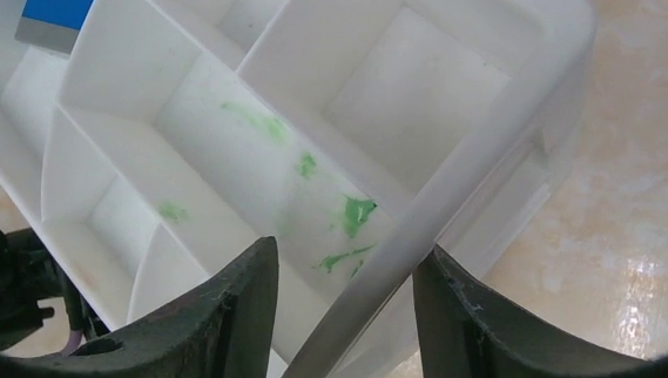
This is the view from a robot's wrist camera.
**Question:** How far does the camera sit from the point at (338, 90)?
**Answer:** Roughly 19.4 cm.

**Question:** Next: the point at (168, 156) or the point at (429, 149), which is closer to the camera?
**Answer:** The point at (429, 149).

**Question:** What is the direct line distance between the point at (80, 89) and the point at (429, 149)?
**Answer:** Roughly 13.5 cm.

